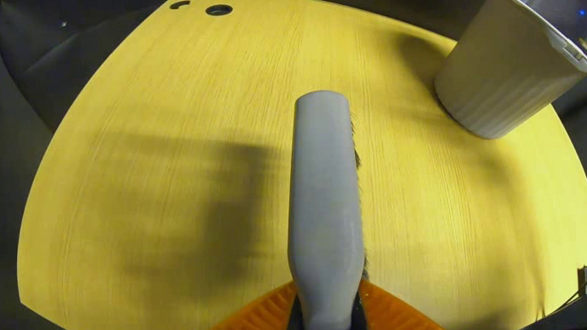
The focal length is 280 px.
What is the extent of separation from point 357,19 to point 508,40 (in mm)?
333

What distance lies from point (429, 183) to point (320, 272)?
249 millimetres

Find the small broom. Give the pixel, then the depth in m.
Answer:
(322, 188), 0.126 m

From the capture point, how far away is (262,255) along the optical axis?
0.766ft

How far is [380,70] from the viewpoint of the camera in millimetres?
401

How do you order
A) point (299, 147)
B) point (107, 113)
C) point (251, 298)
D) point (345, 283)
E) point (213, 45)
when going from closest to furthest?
point (345, 283) → point (299, 147) → point (251, 298) → point (107, 113) → point (213, 45)

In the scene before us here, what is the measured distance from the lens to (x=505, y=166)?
0.34 meters

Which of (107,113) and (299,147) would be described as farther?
(107,113)

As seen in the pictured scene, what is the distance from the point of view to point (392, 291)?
230 mm

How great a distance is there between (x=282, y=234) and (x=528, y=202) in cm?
38.2

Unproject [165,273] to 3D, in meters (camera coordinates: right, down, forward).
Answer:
(-0.118, 0.109, 0.209)

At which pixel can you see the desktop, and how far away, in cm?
[168,102], 30.2 cm

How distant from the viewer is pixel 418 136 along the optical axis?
0.34 m

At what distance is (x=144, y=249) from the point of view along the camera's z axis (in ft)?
0.71

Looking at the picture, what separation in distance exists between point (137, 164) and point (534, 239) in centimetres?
54.1

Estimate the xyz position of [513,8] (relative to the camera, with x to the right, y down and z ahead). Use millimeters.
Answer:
(264, -225, 200)

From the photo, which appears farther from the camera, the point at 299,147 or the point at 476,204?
the point at 476,204

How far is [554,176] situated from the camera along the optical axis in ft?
1.16

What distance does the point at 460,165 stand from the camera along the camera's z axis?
32.5cm
